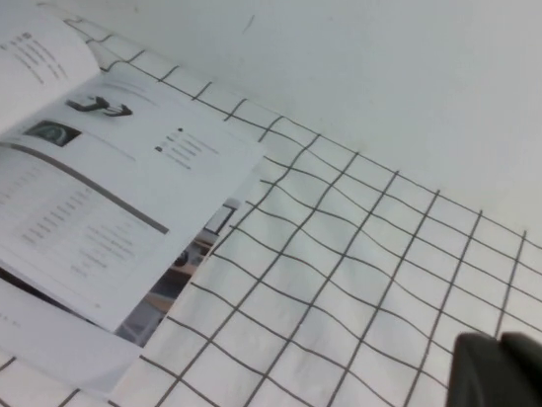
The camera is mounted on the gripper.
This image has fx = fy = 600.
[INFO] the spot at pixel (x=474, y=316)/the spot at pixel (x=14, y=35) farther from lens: The spot at pixel (x=14, y=35).
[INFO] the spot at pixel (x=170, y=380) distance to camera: 41 centimeters.
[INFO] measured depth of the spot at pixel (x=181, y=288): 47 centimeters.
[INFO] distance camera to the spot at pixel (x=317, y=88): 65 centimeters.
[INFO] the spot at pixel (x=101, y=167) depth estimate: 54 centimeters.
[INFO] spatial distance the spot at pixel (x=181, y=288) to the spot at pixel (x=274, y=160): 21 centimeters.
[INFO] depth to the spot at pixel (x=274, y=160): 62 centimeters.
